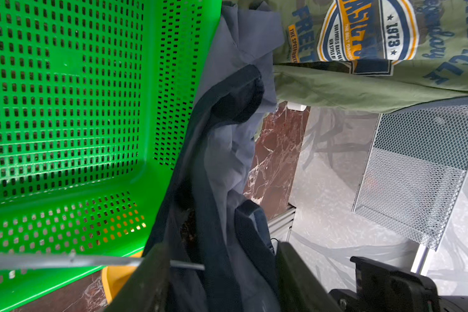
[INFO] gripper tip distance to the green basket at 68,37: 0.258 m
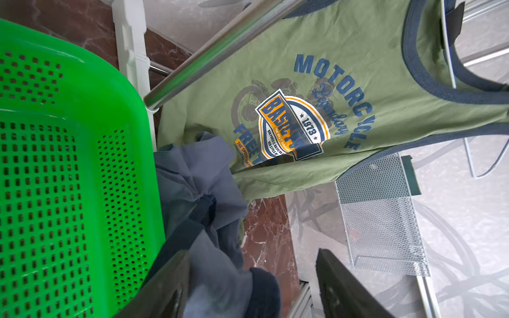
[INFO] gripper tip distance to the green basket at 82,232: 0.247 m
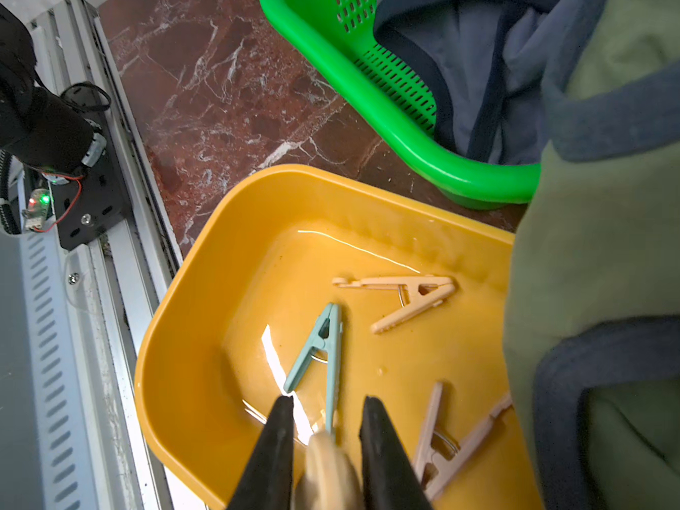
[INFO] gripper tip distance to the tan clothespin at 440,286: 0.138 m
